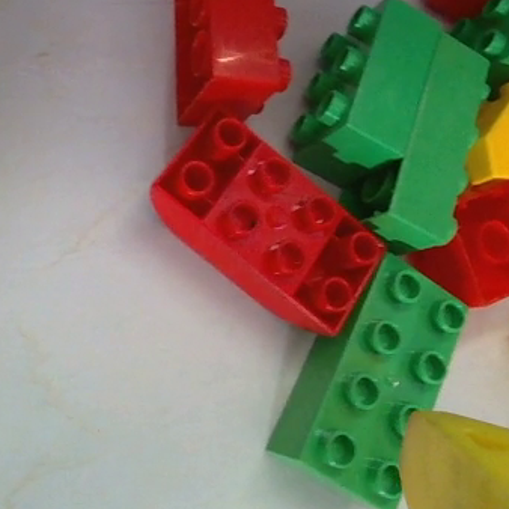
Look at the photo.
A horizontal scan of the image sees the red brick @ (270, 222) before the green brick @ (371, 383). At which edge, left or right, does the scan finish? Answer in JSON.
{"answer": "right"}
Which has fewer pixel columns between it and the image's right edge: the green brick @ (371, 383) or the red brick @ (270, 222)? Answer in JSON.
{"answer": "the green brick"}
